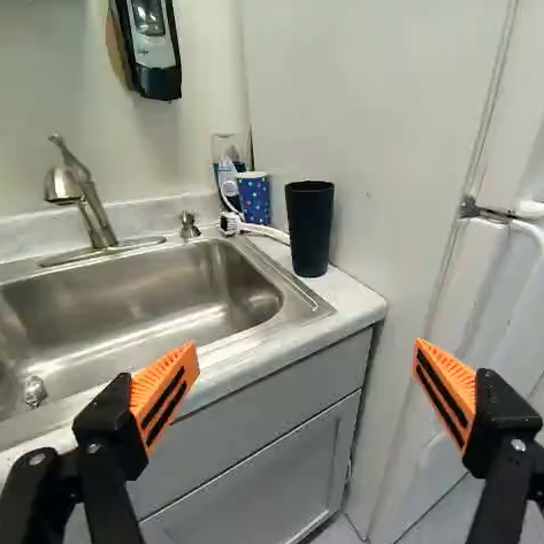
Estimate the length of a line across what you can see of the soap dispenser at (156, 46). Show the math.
Real span ~ 11.0 cm
Edge pixels: (123, 52), (177, 43)
Span in the image = sqrt((177 - 123)**2 + (52 - 43)**2) = 55 px
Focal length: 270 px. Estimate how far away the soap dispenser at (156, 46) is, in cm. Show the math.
Distance = focal length * real span / span in the image = 270 * 11.0 / 55 = 54.0 cm
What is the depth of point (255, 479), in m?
0.482
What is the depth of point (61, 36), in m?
0.523
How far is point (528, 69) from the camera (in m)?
0.237
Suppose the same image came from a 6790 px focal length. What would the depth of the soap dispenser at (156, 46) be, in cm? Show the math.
Distance = focal length * real span / span in the image = 6790 * 11.0 / 55 = 1358.0 cm
